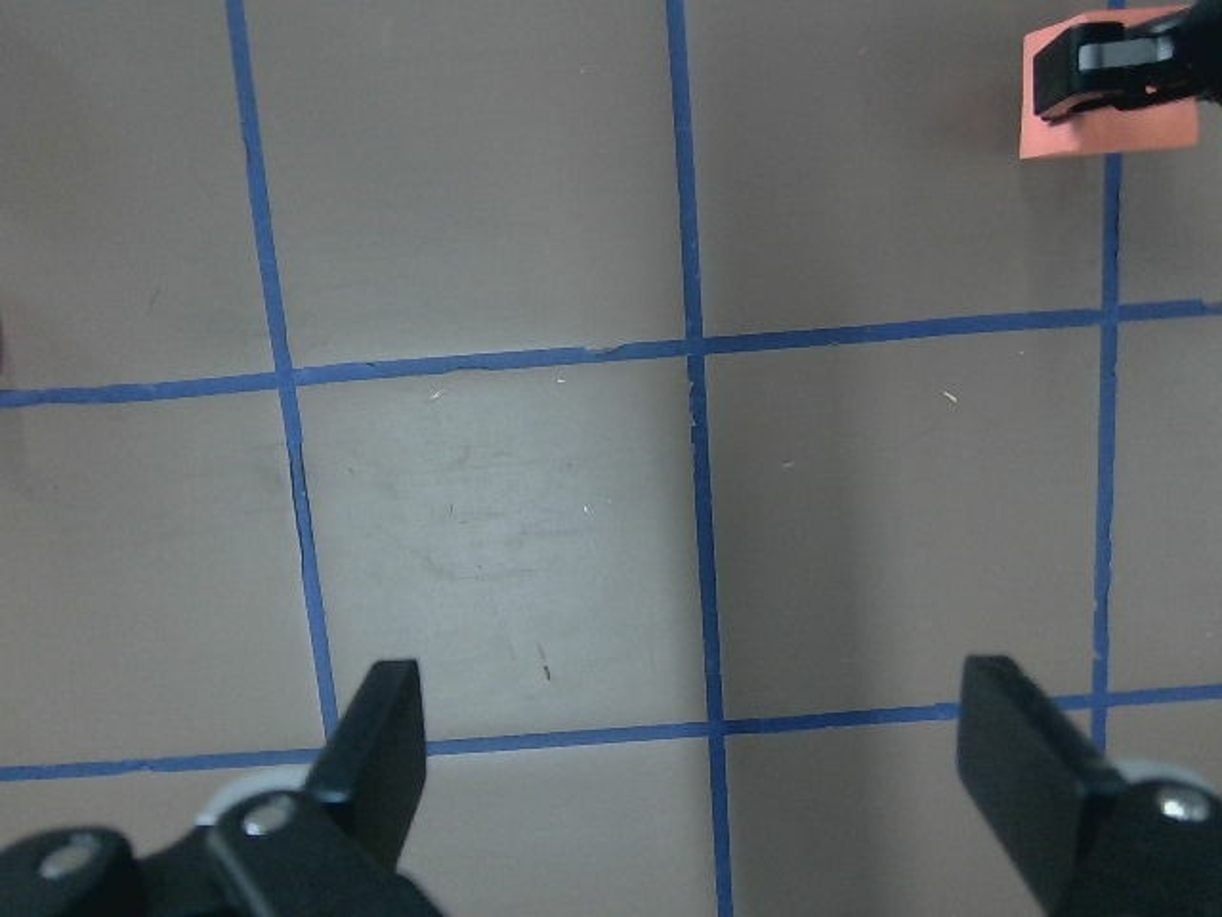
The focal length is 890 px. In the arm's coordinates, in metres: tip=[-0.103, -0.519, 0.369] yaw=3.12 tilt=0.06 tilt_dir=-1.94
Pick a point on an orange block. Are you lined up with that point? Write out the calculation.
Orange block: at (1169, 125)
Spot straight below the gripper: (649, 425)
Gap right in the image ≈ 0.255 m
Gap up in the image ≈ 0.154 m
Image right, in the arm's axes = (cos(yaw), sin(yaw)) = (cos(3.12), sin(3.12)) = (-1.000, 0.022)
Image up, in the arm's axes = (-sin(yaw), cos(yaw)) = (-0.022, -1.000)
Move = gap right * image right + gap up * image up = 0.255 * (-1.000, 0.022) + 0.154 * (-0.022, -1.000) = (-0.258, -0.148) m
Target = tip + move = (-0.103, -0.519) + (-0.258, -0.148) = (-0.361, -0.667) m
Distance to move = sqrt((-0.258)^2 + (-0.148)^2) = 0.297 m
Lined up (within 0.02 m)? 0.297 >= 0.02, so no
